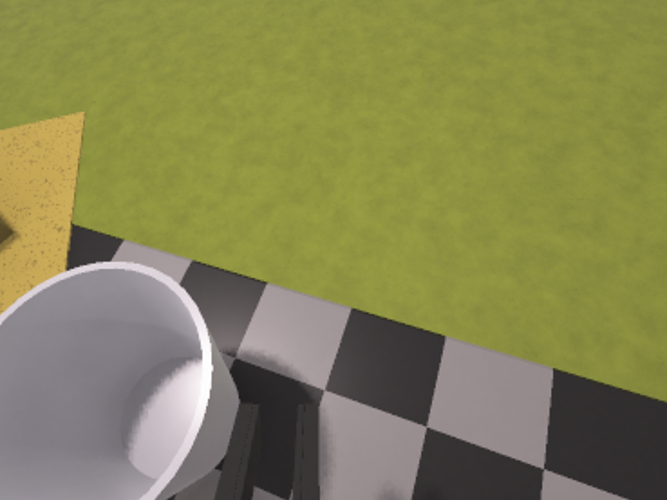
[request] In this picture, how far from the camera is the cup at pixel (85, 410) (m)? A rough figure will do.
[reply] 0.18 metres.
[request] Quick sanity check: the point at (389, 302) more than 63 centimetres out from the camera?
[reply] Yes.
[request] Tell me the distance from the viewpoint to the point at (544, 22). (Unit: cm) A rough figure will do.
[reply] 142 centimetres.
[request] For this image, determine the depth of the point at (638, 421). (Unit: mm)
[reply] 199 millimetres.
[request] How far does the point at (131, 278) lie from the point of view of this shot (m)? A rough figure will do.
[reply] 0.16 metres.
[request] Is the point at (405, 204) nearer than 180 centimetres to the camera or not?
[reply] Yes.
